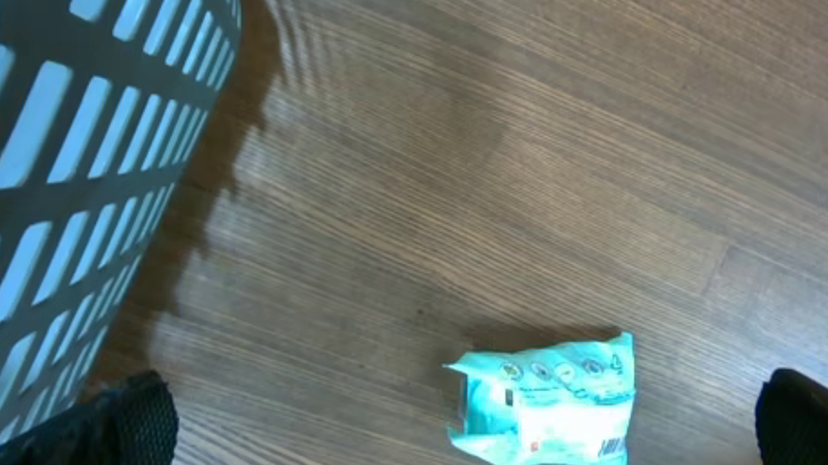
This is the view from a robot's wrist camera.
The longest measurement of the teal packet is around 9.7 cm.
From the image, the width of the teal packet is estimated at 6.0 cm.
